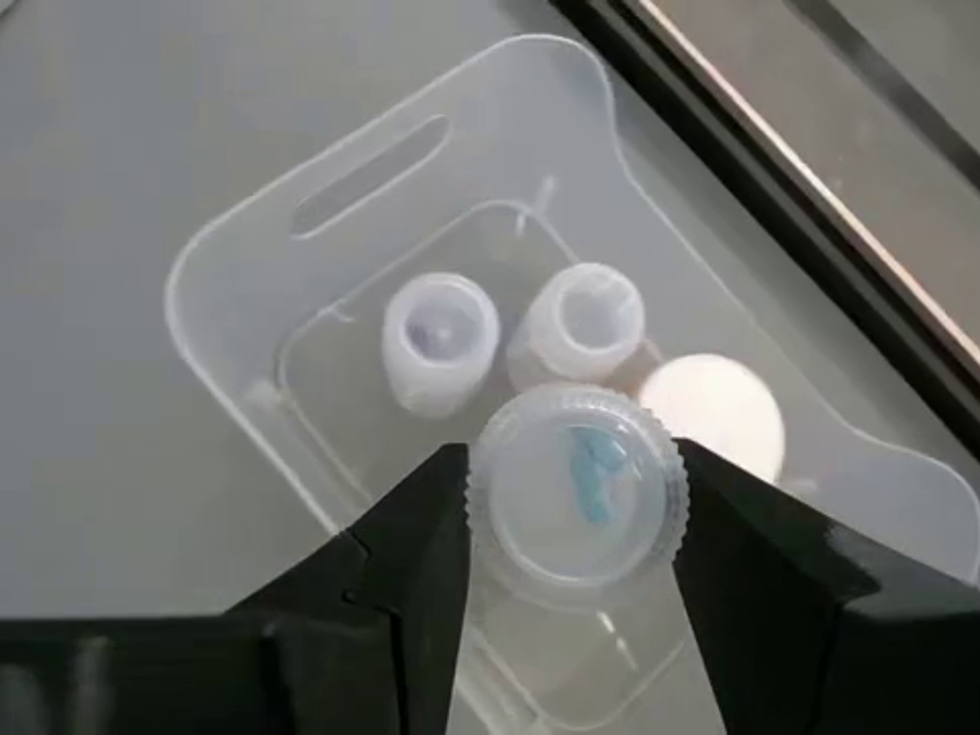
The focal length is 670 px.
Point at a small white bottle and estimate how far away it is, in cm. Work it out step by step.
Pixel: (442, 313)
Endpoints: (382, 346), (497, 346)
Size in pixels = 497 - 382 = 115 px
Physical size ≈ 3.1 cm
Distance = focal length · physical size / size in pixels = 670 · 3.1 / 115 = 18.1 cm
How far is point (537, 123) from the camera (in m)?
0.261
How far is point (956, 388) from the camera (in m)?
0.259
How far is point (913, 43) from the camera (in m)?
1.244
